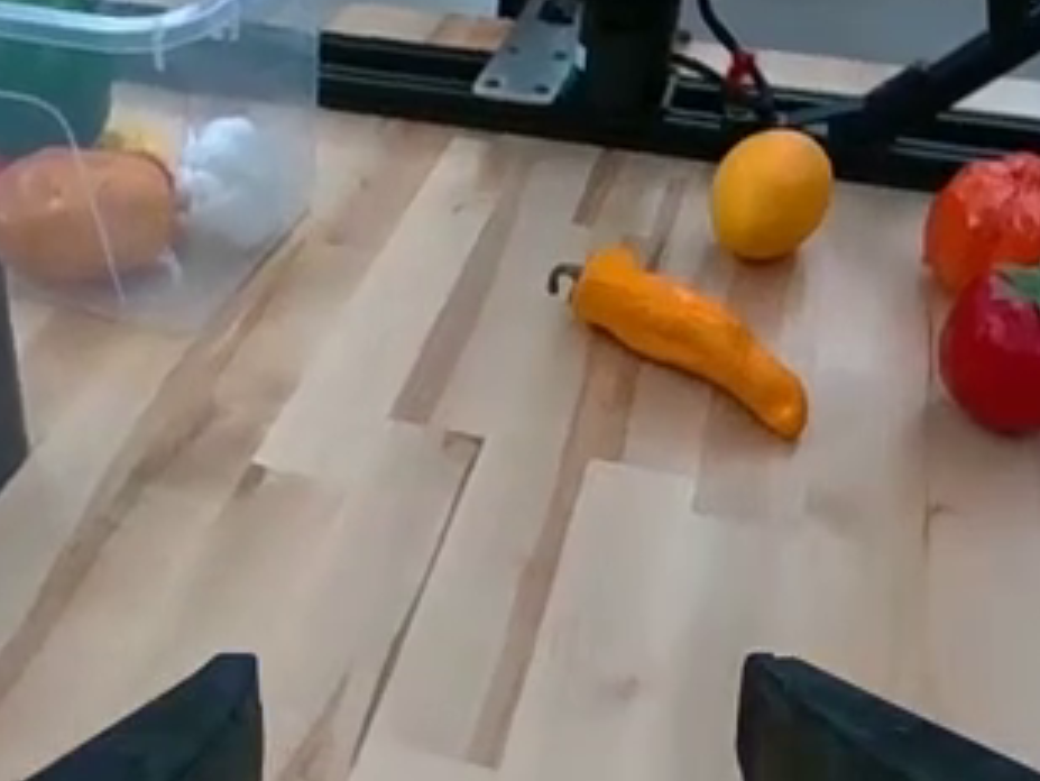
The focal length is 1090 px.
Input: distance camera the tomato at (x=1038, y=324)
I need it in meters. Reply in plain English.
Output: 0.421 meters, roughly.
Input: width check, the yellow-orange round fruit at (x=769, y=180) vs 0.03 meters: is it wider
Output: yes
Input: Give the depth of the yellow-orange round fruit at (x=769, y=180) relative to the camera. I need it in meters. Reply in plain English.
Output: 0.526 meters or so.
